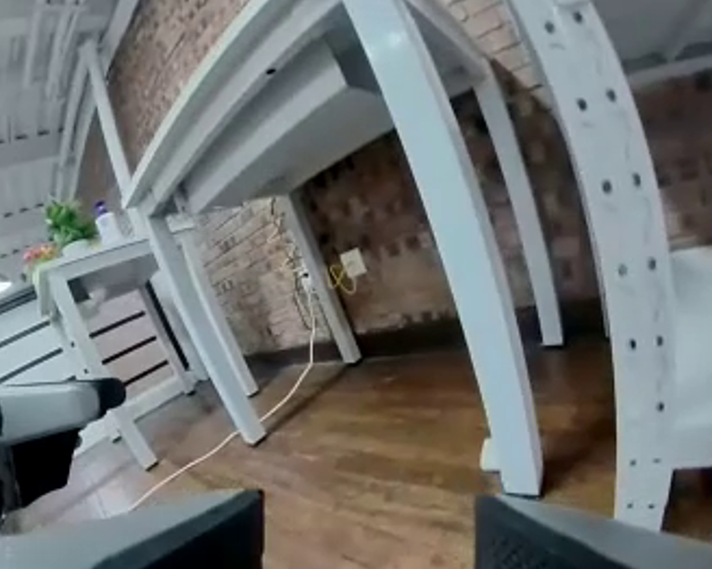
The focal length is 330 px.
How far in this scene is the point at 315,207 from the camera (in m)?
1.183

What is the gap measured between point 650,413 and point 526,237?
0.602m

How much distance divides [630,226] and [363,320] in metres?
1.050

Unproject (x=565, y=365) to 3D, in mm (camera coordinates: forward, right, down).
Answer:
(657, 480, 176)

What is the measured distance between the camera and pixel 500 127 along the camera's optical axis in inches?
27.53

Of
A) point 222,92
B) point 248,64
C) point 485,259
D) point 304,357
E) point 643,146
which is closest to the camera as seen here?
point 643,146

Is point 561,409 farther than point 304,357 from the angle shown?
No

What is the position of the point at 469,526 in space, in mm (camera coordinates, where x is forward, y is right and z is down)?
(362, 157, 328)

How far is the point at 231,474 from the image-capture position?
72.3cm

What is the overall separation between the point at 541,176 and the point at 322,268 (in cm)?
76.2

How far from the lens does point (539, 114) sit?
0.694m

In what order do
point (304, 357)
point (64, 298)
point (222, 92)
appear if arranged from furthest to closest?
point (304, 357)
point (64, 298)
point (222, 92)

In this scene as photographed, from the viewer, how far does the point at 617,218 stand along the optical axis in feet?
0.626

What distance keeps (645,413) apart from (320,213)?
1.102m

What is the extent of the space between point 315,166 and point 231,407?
723 millimetres

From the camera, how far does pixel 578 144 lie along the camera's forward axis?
198 mm

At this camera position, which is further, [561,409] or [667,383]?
[561,409]

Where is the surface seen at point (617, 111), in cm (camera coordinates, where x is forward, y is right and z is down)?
(17.2, 16.7, -11.8)

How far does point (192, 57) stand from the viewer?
1.348 meters

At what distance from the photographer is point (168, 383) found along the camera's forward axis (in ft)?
6.199

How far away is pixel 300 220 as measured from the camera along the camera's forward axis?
116.4cm

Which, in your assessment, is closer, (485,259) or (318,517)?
(485,259)

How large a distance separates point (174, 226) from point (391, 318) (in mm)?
904
